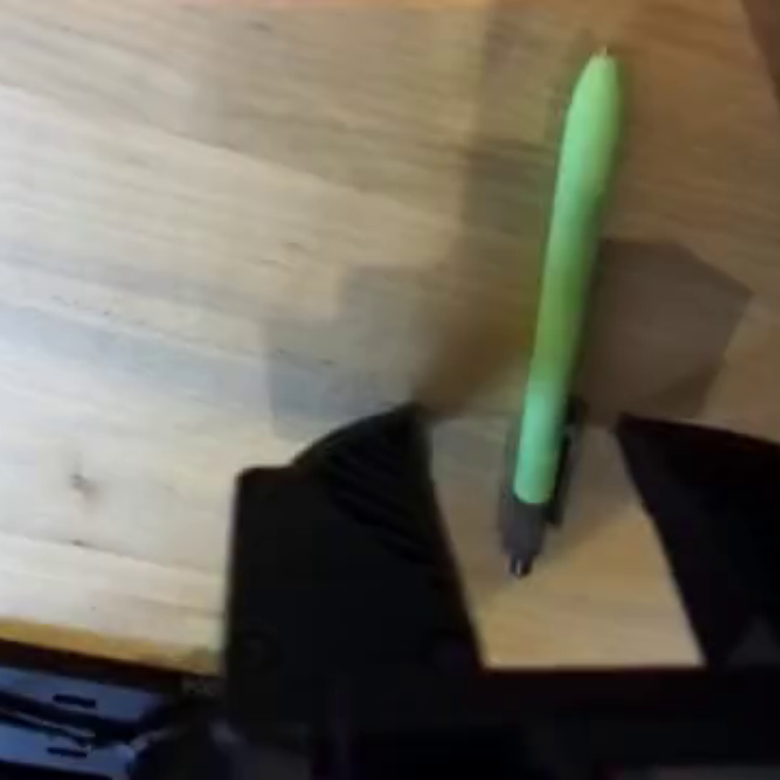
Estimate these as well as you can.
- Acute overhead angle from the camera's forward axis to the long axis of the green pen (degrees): 0
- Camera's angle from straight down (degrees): 36
